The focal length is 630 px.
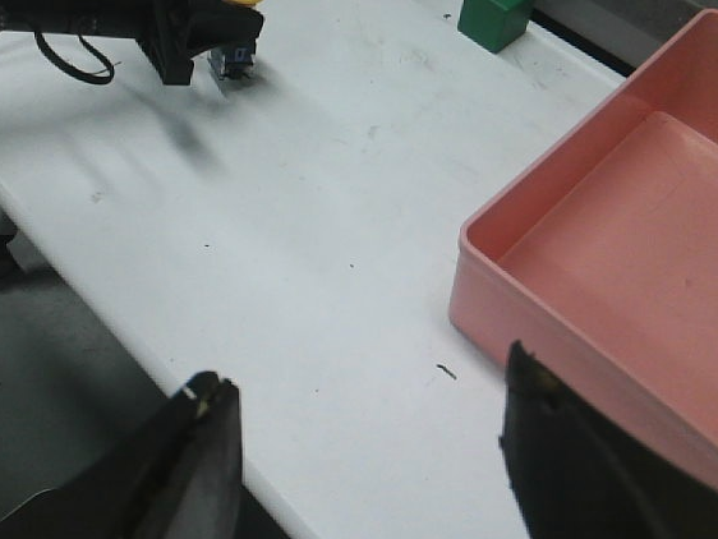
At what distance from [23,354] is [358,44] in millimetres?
901

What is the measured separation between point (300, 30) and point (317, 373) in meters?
0.342

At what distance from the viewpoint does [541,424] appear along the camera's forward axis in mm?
95

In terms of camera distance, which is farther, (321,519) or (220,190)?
(220,190)

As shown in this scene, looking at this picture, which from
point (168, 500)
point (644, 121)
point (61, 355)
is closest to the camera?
point (168, 500)

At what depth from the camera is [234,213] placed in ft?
1.567

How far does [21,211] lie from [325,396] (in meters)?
0.264

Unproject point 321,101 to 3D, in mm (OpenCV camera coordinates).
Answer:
(-33, -147, 545)

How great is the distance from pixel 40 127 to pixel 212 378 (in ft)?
1.557

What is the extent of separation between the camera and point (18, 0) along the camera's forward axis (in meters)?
0.401

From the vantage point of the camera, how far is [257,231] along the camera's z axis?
1.544 feet

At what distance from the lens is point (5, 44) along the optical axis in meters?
0.547

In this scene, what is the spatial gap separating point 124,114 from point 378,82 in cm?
22.0

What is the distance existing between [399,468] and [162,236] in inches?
9.18

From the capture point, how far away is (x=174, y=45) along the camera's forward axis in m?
0.441

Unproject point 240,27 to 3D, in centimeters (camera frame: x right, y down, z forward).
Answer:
(-8.9, -18.3, 47.0)

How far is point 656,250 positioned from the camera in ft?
1.573

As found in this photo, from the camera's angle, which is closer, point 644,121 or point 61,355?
point 644,121

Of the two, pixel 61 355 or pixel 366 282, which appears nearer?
pixel 366 282

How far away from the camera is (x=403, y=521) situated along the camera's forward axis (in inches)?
14.84

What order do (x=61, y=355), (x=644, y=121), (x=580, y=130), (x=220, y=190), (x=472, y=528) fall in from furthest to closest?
(x=61, y=355) > (x=644, y=121) > (x=220, y=190) > (x=580, y=130) > (x=472, y=528)

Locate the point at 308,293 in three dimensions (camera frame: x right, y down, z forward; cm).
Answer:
(-3.6, 1.7, 44.8)

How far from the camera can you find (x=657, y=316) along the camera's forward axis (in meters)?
0.452
